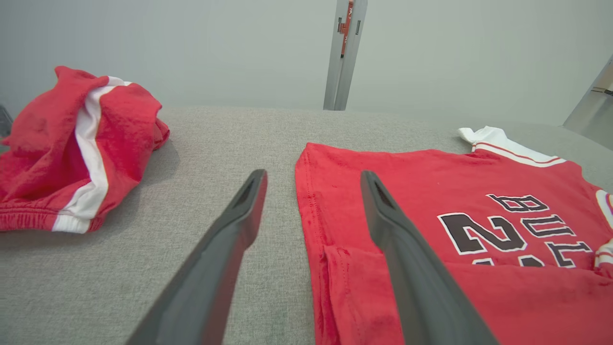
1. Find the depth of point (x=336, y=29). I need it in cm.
It's about 62.7 cm away.
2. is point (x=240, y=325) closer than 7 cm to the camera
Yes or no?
No
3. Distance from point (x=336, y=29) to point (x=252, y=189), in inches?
Looks like 26.1 in.
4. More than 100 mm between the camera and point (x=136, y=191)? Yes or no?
Yes
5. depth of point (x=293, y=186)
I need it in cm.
Close to 25.4 cm.
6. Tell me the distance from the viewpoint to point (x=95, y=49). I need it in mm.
The depth is 578 mm.
